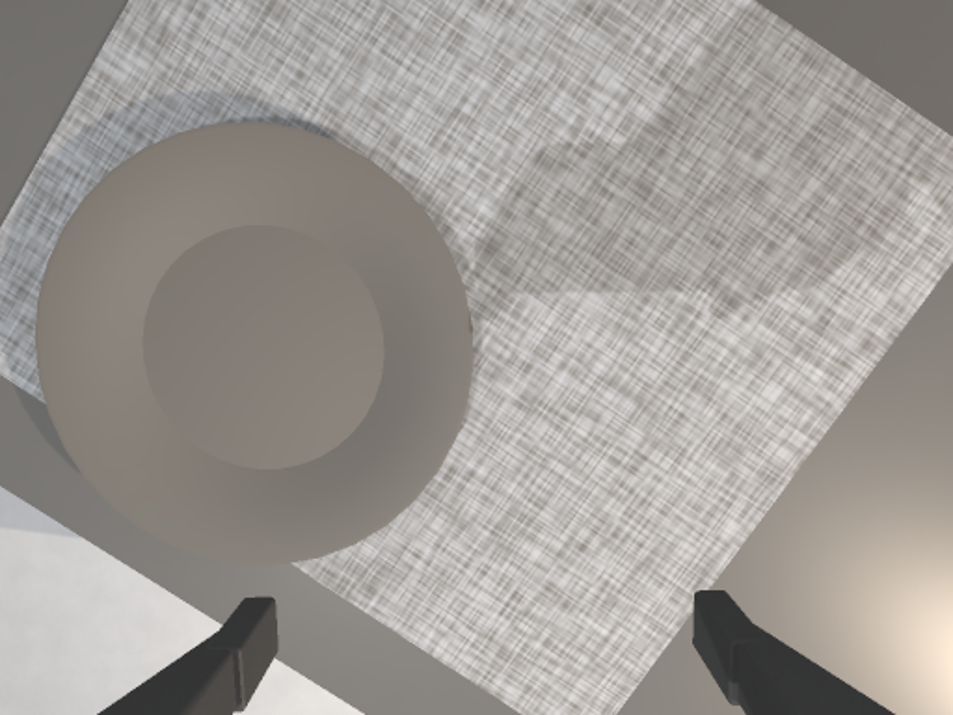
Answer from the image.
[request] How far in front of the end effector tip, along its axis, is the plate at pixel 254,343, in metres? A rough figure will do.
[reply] 0.21 metres
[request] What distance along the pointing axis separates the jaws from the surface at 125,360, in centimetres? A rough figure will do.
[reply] 21 centimetres
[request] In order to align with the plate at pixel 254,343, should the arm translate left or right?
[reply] left
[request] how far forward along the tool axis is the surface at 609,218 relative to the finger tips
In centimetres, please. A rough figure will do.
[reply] 21 centimetres
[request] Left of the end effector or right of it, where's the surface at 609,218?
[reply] right
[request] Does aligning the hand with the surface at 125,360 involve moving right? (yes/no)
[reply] no
